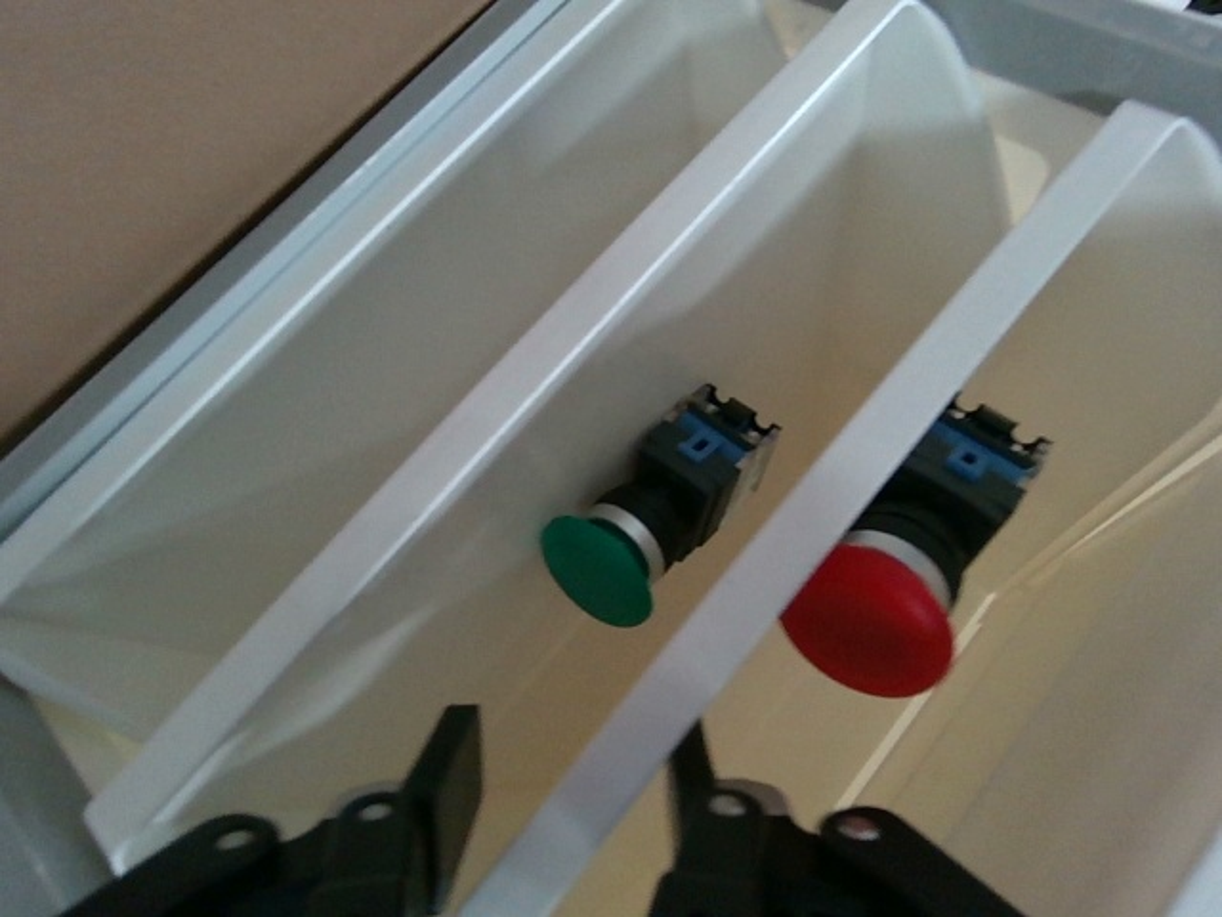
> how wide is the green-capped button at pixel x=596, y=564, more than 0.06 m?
No.
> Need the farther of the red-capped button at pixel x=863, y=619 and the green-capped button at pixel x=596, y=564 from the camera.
The green-capped button.
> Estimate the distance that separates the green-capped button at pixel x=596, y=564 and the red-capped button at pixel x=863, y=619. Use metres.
Approximately 0.073 m.
